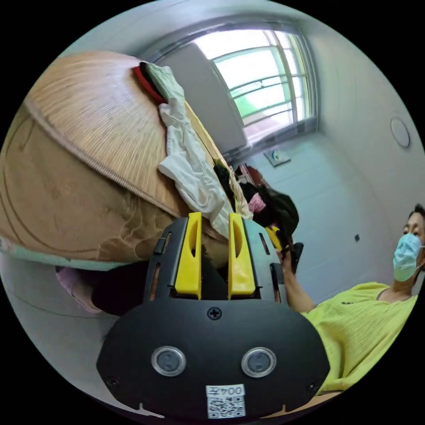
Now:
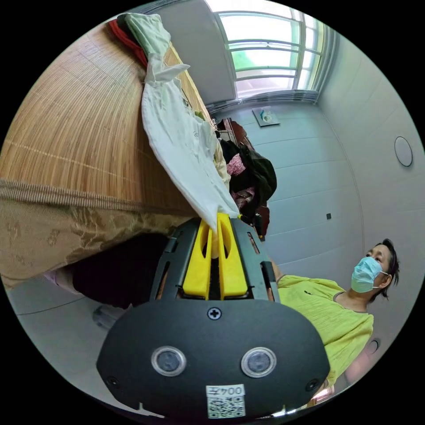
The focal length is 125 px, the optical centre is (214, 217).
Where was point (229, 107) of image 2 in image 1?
[243, 154]
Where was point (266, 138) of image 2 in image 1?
[281, 176]
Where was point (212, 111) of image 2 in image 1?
[228, 159]
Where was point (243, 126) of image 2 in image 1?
[258, 169]
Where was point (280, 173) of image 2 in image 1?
[302, 208]
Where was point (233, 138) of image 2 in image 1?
[251, 180]
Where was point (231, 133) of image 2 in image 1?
[248, 176]
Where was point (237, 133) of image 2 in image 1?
[254, 176]
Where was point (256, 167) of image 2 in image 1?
[276, 203]
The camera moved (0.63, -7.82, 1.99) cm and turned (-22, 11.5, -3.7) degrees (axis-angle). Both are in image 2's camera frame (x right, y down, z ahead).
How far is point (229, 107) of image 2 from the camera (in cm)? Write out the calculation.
Same point in image 1: (243, 154)
Lens distortion: too large to triangulate
Estimated depth ≈ 215.9 cm
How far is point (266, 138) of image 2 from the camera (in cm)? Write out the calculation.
Same point in image 1: (281, 176)
Lens distortion: too large to triangulate
Estimated depth ≈ 212.3 cm
